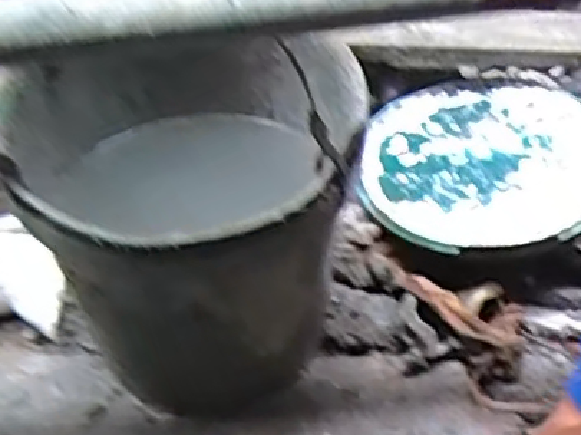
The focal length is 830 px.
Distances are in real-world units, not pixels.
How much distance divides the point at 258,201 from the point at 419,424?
0.284m

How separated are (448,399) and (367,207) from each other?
22.6cm

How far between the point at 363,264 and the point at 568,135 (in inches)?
11.15

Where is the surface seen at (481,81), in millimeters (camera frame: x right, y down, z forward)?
(248, -177, 1079)

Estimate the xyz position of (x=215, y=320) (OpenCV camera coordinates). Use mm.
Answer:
(-62, 87, 699)

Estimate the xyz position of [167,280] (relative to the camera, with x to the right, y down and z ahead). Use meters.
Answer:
(-0.094, 0.048, 0.636)

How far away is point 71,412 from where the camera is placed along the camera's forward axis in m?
0.857

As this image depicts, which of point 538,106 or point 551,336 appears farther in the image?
point 538,106

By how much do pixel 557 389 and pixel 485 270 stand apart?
0.487ft

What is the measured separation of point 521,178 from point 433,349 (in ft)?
0.711

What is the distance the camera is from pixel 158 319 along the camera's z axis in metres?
0.696

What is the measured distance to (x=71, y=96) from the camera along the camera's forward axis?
788 millimetres

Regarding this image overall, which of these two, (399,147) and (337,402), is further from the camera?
(399,147)

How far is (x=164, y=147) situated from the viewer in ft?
2.888

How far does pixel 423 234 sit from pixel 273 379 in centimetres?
23.2

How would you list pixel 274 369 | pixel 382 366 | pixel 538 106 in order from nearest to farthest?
pixel 274 369 < pixel 382 366 < pixel 538 106

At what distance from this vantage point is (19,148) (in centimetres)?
74.3

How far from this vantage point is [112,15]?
1.835ft

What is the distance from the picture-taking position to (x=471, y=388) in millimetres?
849

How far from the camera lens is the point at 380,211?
0.930m

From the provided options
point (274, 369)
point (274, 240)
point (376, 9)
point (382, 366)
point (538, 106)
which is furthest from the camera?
point (538, 106)

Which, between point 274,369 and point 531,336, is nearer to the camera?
point 274,369

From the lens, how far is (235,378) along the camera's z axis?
0.798 metres
